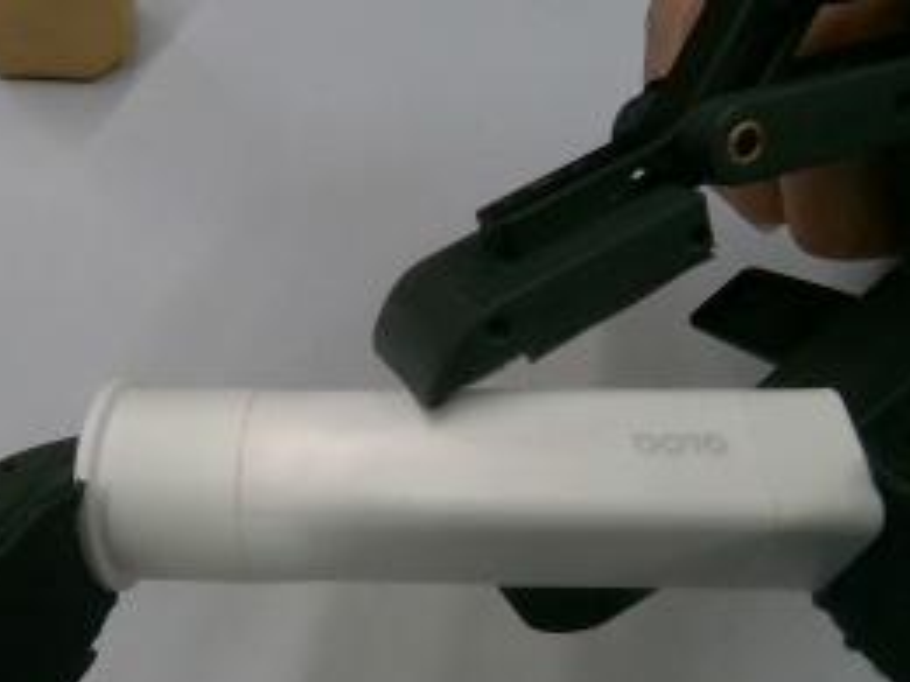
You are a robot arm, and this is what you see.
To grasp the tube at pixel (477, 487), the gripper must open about 2.0 centimeters.
